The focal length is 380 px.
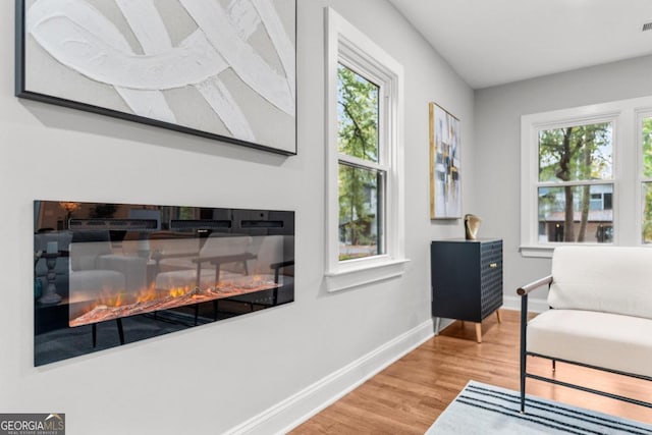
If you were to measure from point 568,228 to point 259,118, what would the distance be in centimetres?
393

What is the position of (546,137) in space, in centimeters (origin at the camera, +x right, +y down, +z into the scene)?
(250, -91, 436)

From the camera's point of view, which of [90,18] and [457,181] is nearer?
[90,18]

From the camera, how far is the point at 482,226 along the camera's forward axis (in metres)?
4.71

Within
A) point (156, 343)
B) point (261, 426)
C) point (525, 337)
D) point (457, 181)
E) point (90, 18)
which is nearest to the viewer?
point (90, 18)

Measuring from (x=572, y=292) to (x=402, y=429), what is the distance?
56.0 inches

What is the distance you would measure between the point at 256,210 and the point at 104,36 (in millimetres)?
835

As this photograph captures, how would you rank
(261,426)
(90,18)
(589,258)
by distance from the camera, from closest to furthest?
(90,18) < (261,426) < (589,258)

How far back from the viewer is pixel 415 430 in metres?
1.88

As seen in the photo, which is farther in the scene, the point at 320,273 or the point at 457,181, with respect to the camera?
the point at 457,181

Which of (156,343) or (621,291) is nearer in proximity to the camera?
(156,343)

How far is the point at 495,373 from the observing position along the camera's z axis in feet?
8.42

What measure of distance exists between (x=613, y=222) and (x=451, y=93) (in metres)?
2.14

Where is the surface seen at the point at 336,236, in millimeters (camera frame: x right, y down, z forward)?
(61, 111, 2203)

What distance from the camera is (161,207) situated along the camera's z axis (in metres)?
1.33

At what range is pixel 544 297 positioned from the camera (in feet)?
14.0

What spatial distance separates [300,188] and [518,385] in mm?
1816

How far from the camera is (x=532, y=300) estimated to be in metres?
4.37

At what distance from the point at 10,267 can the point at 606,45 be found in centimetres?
459

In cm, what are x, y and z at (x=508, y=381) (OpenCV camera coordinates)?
(116, 104, 244)

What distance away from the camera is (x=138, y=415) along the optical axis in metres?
1.28

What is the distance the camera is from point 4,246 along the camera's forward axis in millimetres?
993

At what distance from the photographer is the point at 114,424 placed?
121 centimetres
